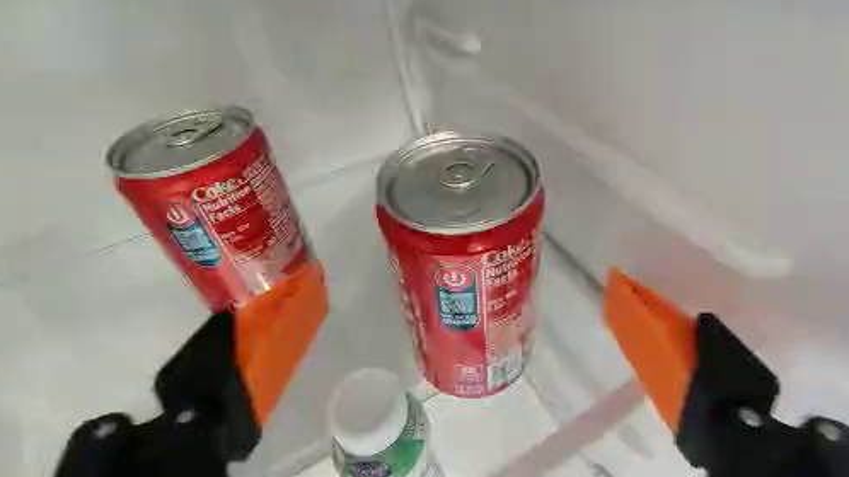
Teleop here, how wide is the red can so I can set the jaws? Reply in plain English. Measured across, the red can comes to 4.8cm.
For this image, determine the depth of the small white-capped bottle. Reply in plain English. The scene depth at the small white-capped bottle is 20.8cm.
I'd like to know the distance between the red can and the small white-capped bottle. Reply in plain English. Between the red can and the small white-capped bottle, the distance is 14.9cm.
